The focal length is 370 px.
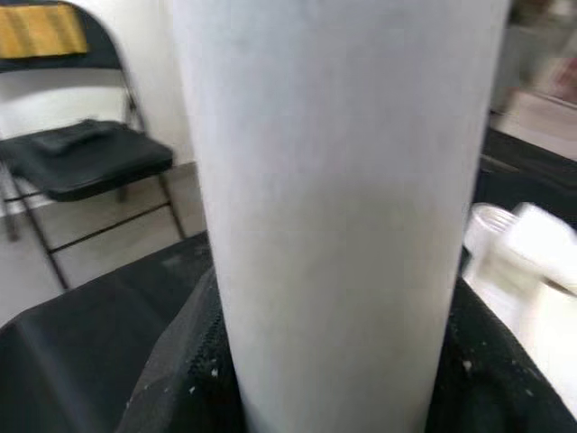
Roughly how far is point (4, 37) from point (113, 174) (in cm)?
42.0

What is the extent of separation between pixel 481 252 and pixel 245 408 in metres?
0.310

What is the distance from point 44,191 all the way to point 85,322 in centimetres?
83.1

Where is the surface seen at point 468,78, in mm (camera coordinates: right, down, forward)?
(24, -17, 47)

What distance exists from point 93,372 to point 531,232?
0.305 m

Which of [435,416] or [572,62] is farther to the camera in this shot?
[572,62]

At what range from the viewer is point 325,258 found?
0.172 ft

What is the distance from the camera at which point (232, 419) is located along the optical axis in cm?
6.0

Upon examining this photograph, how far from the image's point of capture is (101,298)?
21.0cm

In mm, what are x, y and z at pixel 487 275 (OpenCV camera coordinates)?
(160, 52, 291)

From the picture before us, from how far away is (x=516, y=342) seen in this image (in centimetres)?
6.1

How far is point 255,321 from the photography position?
0.180 ft

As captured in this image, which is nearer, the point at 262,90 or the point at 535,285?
the point at 262,90

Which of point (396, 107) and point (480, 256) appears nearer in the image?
point (396, 107)

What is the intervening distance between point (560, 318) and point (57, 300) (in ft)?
1.011

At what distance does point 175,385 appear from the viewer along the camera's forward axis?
53 mm

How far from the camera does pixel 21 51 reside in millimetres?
928

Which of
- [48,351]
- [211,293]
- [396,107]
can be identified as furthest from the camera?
[48,351]

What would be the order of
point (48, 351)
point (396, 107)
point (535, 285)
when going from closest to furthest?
point (396, 107)
point (48, 351)
point (535, 285)

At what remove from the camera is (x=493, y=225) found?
1.076ft

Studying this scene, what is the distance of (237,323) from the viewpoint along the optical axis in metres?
0.057

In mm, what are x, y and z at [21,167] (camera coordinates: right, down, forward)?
(-686, -113, 926)

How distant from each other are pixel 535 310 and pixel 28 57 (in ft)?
3.915
